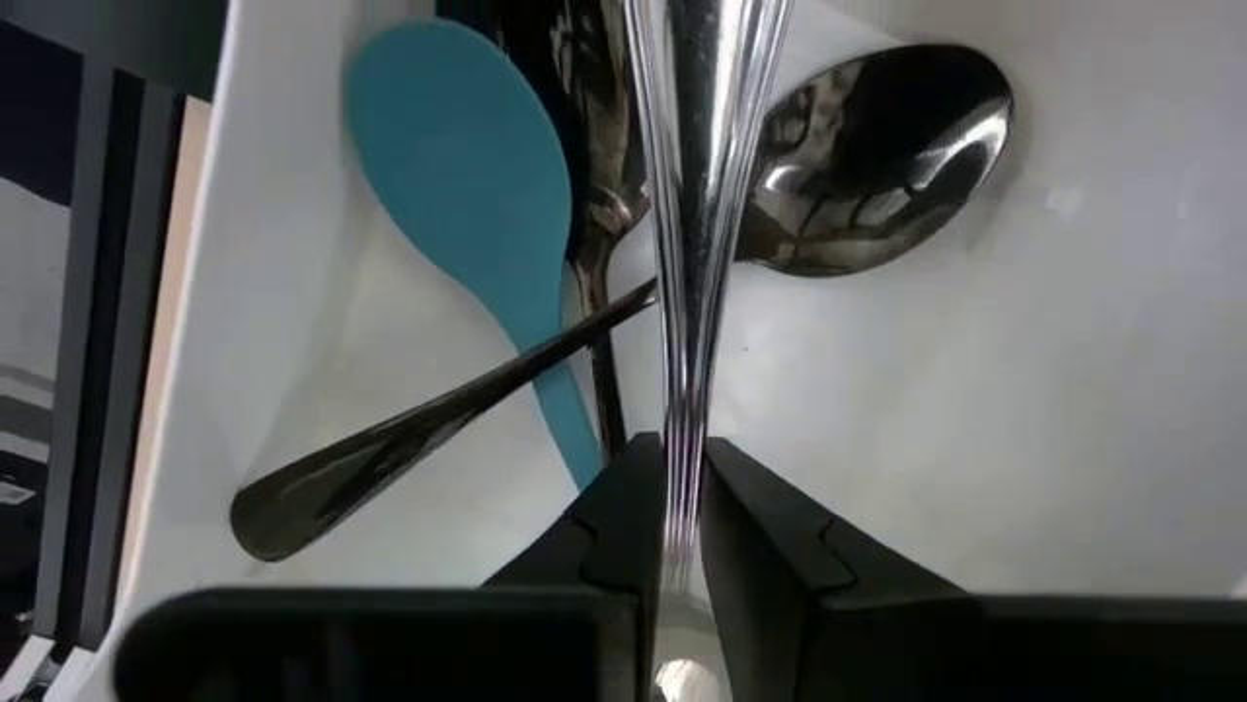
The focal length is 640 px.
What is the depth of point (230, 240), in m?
0.091
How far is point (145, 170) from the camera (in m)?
0.138
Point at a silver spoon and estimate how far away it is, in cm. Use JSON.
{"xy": [906, 188], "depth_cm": 12.7}
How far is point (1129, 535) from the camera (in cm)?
16.1
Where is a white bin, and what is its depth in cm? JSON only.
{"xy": [988, 390], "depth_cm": 15.0}
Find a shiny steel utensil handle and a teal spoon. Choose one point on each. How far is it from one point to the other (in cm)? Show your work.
Shiny steel utensil handle: pixel (297, 504), depth ≈ 12.2 cm
Teal spoon: pixel (453, 129), depth ≈ 10.9 cm
Gap across the image ≈ 7.6 cm
Depth gap = 12.2 - 10.9 = 1.3 cm
Straight-line distance = √(gap across the image² + depth gap²) = √(7.6² + 1.3²) = 7.7 cm
